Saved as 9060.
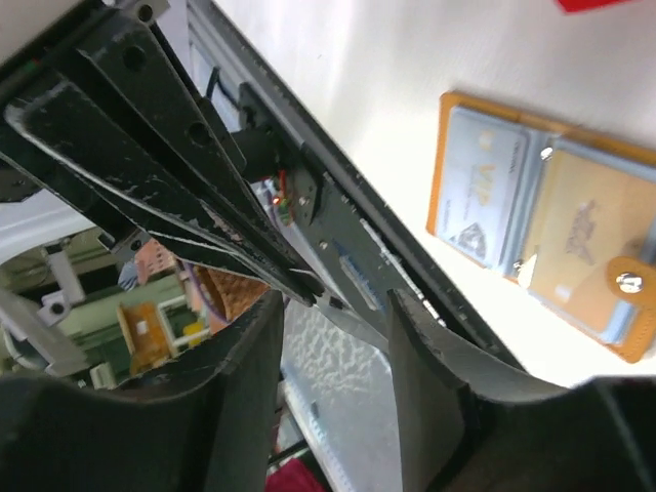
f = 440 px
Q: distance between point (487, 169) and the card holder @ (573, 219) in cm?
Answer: 6 centimetres
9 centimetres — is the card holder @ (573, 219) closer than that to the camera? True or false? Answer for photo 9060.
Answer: False
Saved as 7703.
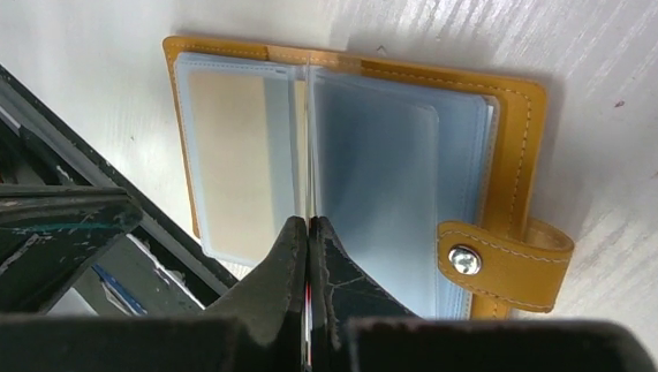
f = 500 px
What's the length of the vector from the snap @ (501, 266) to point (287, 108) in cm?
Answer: 9 centimetres
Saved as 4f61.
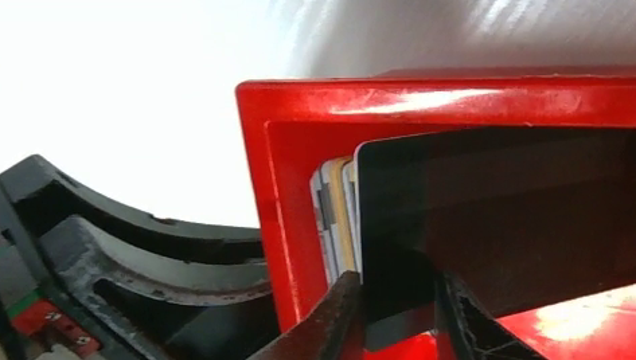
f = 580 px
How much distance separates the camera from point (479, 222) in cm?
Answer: 14 centimetres
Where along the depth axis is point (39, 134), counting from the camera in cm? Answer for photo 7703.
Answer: 35 centimetres
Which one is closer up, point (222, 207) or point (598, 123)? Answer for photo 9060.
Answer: Point (222, 207)
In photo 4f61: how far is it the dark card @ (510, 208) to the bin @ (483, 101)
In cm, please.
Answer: 3 centimetres
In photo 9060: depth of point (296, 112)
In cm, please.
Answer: 47 centimetres
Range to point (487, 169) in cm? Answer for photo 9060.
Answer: 26 centimetres
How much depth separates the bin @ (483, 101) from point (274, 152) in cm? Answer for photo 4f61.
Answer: 3 centimetres
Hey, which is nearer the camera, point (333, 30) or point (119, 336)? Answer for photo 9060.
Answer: Point (333, 30)
